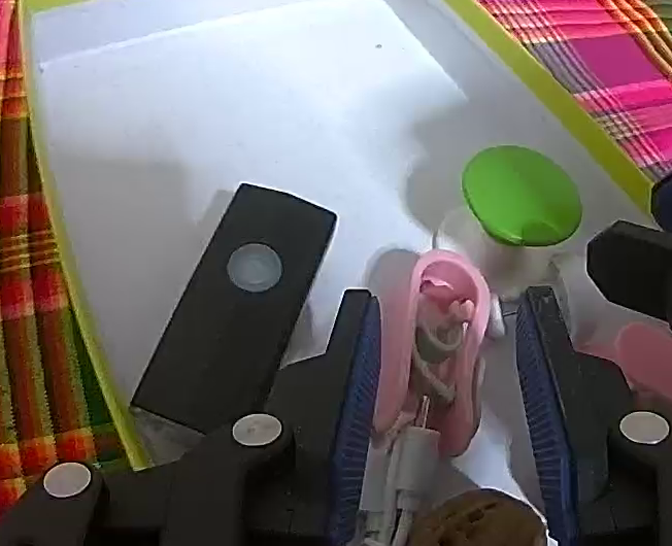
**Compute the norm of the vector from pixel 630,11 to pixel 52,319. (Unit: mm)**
~294 millimetres

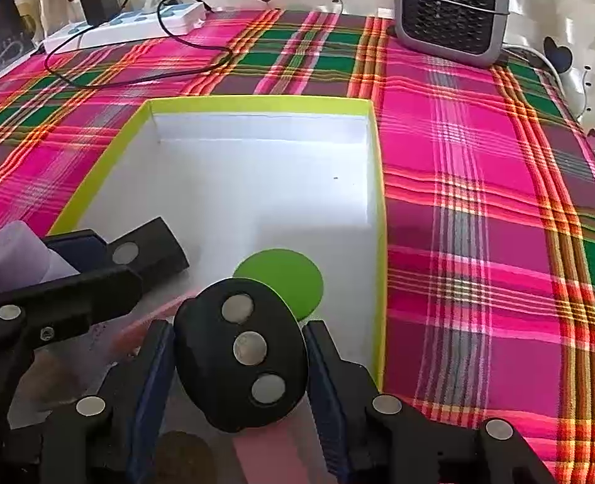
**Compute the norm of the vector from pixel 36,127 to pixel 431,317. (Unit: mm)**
~358 millimetres

